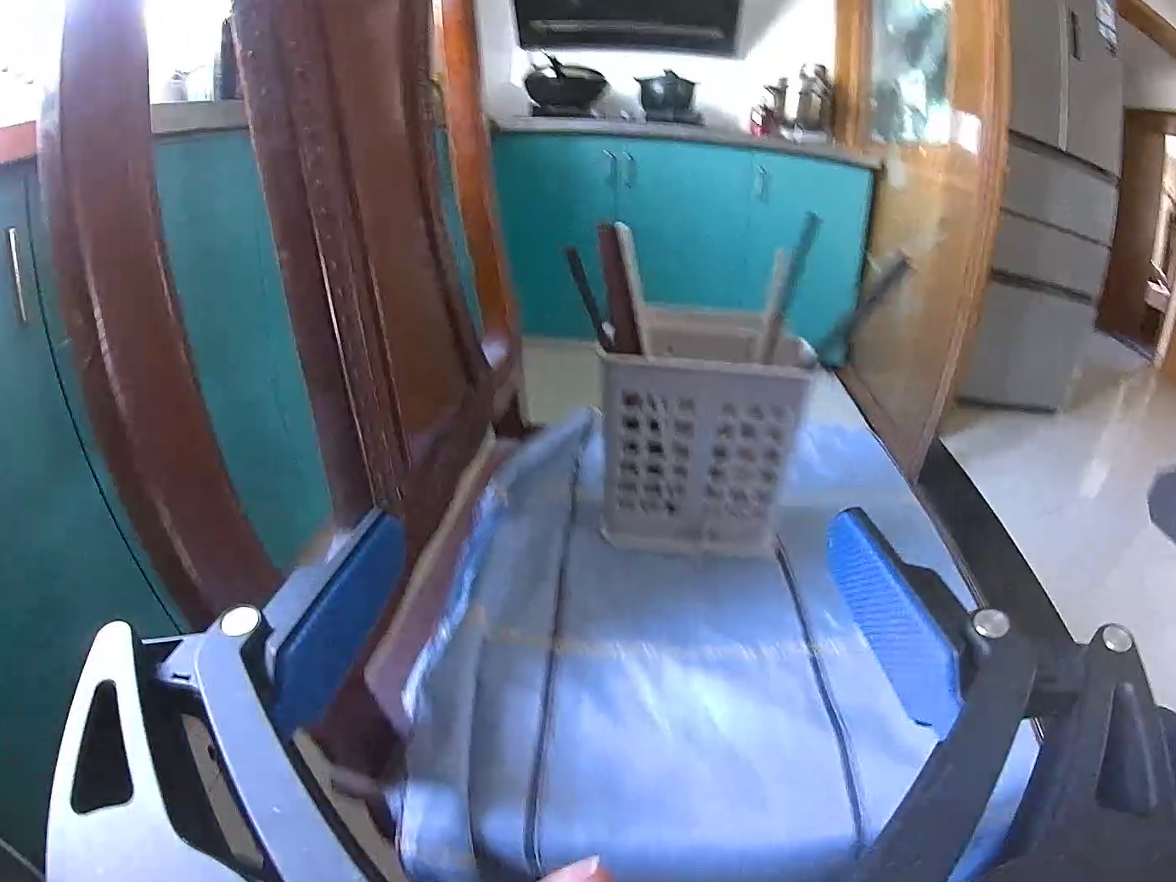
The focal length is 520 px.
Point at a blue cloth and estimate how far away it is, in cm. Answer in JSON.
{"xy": [700, 723], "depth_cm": 23.7}
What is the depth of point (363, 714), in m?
0.20
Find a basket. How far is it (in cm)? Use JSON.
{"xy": [700, 424], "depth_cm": 33.1}
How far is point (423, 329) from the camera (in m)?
0.32
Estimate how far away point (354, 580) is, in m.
0.09
